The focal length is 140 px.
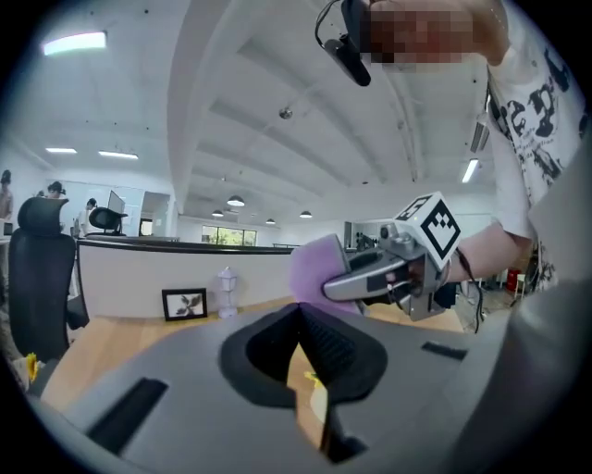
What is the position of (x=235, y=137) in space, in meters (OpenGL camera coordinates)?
(-1.522, 2.420, -2.860)

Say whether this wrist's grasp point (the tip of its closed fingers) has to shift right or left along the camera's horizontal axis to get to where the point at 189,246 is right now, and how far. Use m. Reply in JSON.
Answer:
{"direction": "left", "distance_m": 0.417}

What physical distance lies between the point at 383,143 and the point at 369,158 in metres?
0.66

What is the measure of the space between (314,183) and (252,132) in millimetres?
3072

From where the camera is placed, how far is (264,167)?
4136 mm

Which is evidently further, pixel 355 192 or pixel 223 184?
pixel 355 192

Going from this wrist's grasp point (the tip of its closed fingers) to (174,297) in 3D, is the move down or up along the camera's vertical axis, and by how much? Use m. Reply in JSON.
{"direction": "down", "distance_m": 0.155}

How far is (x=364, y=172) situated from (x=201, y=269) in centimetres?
513.8

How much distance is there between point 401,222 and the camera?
142mm

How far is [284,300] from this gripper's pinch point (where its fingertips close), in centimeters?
63.5

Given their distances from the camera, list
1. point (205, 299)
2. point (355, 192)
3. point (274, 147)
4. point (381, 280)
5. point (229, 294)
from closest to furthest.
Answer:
point (381, 280)
point (205, 299)
point (229, 294)
point (274, 147)
point (355, 192)

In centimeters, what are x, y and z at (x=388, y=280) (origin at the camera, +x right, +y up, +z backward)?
(9.5, -4.7, -12.6)

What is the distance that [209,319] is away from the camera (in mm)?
407

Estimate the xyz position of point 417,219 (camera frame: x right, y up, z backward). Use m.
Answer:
(0.125, 0.016, -0.118)

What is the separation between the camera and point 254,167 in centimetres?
397.8

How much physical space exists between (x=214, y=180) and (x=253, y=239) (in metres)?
2.68

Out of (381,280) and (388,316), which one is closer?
(381,280)

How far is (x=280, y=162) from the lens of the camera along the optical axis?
399.8 cm

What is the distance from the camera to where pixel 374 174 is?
13.755 feet

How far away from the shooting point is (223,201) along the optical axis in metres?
5.49

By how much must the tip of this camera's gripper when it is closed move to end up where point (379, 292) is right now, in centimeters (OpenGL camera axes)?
(7.7, -0.5, -1.5)

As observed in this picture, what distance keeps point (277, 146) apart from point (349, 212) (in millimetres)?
3718

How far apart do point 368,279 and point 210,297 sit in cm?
56.0

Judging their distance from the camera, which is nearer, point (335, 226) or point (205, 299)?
point (205, 299)

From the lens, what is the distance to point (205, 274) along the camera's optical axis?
457 mm

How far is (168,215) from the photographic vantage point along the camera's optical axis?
331.9cm

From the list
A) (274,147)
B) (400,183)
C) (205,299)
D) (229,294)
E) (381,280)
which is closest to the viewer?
(381,280)
